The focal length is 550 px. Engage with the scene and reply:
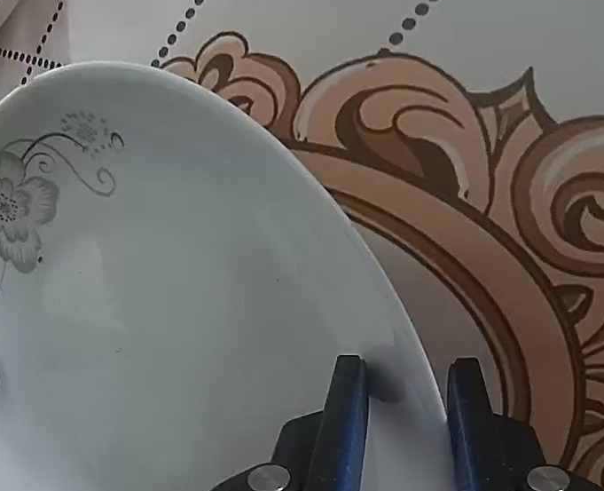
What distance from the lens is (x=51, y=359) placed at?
0.198 meters

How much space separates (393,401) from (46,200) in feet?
0.437

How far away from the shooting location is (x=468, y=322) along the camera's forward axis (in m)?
0.129

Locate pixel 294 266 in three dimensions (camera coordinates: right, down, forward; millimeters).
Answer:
(-2, 5, 139)

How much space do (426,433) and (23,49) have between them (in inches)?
7.85

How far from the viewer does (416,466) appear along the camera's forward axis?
11.6cm

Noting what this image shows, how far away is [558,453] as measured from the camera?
0.403ft

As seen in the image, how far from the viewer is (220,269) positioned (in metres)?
0.155

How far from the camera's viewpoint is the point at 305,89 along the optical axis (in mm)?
139

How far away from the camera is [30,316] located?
19.7 cm

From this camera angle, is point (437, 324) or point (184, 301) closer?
point (437, 324)

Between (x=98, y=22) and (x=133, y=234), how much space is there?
0.074m

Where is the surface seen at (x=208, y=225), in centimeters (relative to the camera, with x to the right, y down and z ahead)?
(-2.6, -0.5, 15.3)

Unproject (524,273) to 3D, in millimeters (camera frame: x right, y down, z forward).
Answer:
(52, 7, 121)

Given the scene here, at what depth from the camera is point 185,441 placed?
0.183m

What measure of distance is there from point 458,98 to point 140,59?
0.330 ft

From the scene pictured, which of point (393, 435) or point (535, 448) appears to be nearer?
point (535, 448)

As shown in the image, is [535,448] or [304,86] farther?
[304,86]

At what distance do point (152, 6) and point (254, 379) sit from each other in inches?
4.69

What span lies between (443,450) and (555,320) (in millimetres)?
42

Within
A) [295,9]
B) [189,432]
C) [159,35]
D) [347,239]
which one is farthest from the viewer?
[189,432]

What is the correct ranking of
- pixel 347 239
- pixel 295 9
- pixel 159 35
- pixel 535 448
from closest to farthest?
1. pixel 535 448
2. pixel 347 239
3. pixel 295 9
4. pixel 159 35

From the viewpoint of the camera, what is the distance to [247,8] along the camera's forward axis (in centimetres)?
14.4
